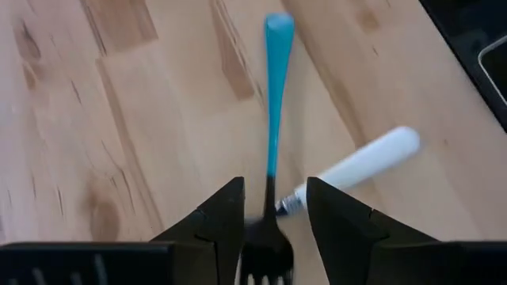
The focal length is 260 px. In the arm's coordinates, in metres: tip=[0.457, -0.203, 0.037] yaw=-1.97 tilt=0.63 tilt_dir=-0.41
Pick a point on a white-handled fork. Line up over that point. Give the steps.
White-handled fork: at (360, 165)
Going straight down, the gripper lands at: (273, 196)
Error right in the image ≈ 0.049 m
Error up in the image ≈ 0.017 m
Image right, in the arm's axes = (cos(yaw), sin(yaw)) = (cos(-1.97), sin(-1.97)) = (-0.389, -0.921)
Image up, in the arm's axes = (-sin(yaw), cos(yaw)) = (0.921, -0.389)
Move = error right × image right + error up × image up = 0.049 × (-0.389, -0.921) + 0.017 × (0.921, -0.389) = (-0.003, -0.052) m
Target = tip + move = (0.457, -0.203) + (-0.003, -0.052) = (0.454, -0.255) m
Length of the move = √((-0.003)² + (-0.052)²) = 0.052 m
Lined up before moving (within 0.02 m)? 0.052 ≥ 0.02, so no
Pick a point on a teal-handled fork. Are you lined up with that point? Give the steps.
Teal-handled fork: at (276, 87)
Going straight down, the gripper lands at: (273, 196)
Error right in the image ≈ 0.003 m
Error up in the image ≈ 0.064 m
Image right, in the arm's axes = (cos(yaw), sin(yaw)) = (cos(-1.97), sin(-1.97)) = (-0.389, -0.921)
Image up, in the arm's axes = (-sin(yaw), cos(yaw)) = (0.921, -0.389)
Move = error right × image right + error up × image up = 0.003 × (-0.389, -0.921) + 0.064 × (0.921, -0.389) = (0.058, -0.028) m
Target = tip + move = (0.457, -0.203) + (0.058, -0.028) = (0.515, -0.231) m
Length of the move = √(0.058² + (-0.028)²) = 0.064 m
Lined up (within 0.02 m)? 0.064 ≥ 0.02, so no
